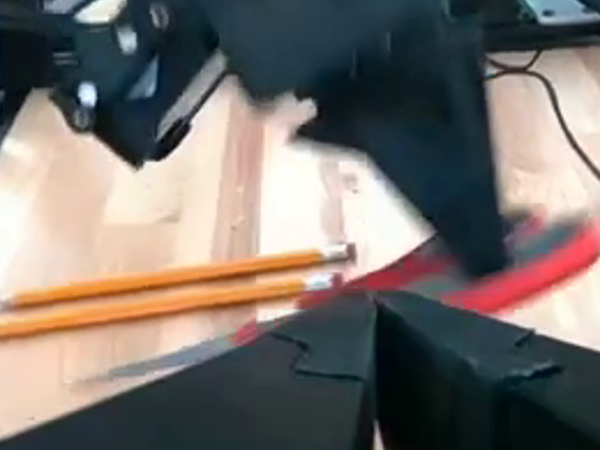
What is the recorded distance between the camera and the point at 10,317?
37.5cm

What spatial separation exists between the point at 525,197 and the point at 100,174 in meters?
0.260

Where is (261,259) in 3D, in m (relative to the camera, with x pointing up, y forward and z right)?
(-0.018, 0.392, -0.020)

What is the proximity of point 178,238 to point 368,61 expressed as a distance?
23.1 centimetres

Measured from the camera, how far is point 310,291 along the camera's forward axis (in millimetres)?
374

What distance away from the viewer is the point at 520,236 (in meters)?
0.227

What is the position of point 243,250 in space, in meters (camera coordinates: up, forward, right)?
(-0.013, 0.404, -0.031)

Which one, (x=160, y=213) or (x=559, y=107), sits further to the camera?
(x=559, y=107)

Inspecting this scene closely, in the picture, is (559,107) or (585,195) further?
(559,107)

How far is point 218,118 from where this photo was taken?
1.689 ft

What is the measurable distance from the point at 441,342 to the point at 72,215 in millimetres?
392

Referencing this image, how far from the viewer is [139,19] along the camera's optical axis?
0.213m

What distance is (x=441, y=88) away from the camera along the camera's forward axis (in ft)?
0.685

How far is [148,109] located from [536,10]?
1.365 feet

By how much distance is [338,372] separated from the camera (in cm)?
6.5

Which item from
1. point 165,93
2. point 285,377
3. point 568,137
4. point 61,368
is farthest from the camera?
point 568,137

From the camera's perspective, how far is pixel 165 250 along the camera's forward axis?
408mm

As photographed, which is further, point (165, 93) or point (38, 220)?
point (38, 220)

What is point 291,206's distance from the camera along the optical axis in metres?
0.432

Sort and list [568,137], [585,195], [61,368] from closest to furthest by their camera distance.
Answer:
1. [61,368]
2. [585,195]
3. [568,137]

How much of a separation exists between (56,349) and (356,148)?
0.207 meters

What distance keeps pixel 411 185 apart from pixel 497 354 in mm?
151

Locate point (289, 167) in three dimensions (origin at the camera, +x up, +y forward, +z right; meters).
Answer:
(0.036, 0.461, -0.006)
